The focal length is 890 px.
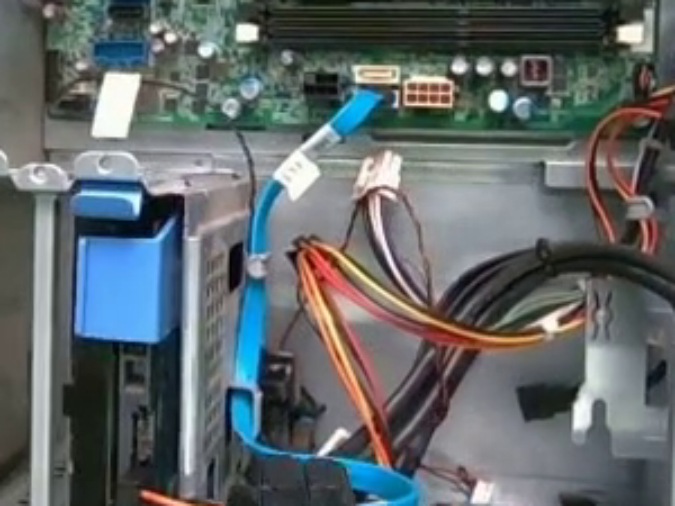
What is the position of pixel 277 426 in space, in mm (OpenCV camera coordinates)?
(-24, 67, 354)

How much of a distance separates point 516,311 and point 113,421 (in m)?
0.167

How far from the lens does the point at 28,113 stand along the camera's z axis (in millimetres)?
354

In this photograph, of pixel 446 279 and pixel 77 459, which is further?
pixel 446 279

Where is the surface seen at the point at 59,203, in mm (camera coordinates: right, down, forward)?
(-73, -13, 229)

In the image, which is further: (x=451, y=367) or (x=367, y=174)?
(x=367, y=174)

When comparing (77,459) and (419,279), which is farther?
(419,279)

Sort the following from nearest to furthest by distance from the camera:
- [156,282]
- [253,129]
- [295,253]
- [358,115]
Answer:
[156,282] < [358,115] < [295,253] < [253,129]

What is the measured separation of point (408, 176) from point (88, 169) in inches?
6.72

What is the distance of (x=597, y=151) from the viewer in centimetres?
34.8

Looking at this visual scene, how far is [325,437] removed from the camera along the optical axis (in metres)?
0.384

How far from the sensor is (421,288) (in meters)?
0.363

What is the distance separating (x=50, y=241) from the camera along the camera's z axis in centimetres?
22.6

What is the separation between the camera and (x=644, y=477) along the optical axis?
1.198 feet

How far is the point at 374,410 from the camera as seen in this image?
30.4 centimetres

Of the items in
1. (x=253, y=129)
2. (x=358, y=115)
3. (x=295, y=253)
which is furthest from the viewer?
(x=253, y=129)

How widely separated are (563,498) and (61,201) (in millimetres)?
243

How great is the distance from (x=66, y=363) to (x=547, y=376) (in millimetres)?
209

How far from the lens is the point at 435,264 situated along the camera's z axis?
36.7 centimetres

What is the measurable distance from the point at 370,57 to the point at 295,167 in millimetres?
68

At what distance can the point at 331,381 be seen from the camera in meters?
0.381

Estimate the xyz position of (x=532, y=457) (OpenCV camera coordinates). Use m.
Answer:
(0.077, 0.081, 0.379)

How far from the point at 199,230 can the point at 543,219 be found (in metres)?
0.167
